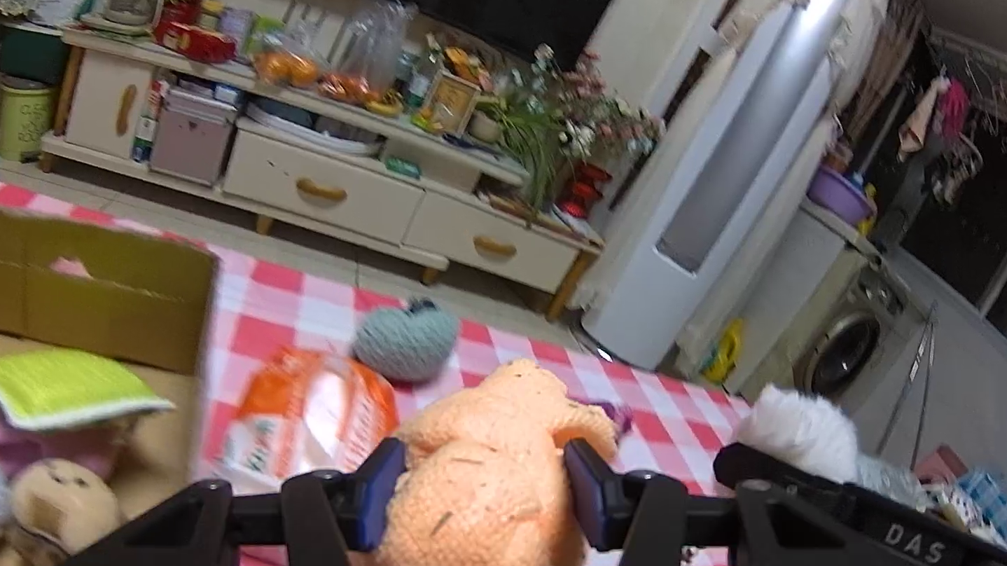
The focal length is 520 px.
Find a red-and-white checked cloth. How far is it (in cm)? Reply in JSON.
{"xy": [295, 293], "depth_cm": 46.0}
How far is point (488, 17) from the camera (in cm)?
131.6
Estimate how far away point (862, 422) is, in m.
2.15
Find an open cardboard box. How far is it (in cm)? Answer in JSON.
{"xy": [71, 285], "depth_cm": 24.8}
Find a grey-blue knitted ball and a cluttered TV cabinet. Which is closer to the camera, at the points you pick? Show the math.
Grey-blue knitted ball: pixel (406, 344), depth ~ 40.6 cm
Cluttered TV cabinet: pixel (349, 181), depth ~ 127.2 cm
Compare the depths: 40.6 < 127.2
Closer: grey-blue knitted ball
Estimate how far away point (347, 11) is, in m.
1.26
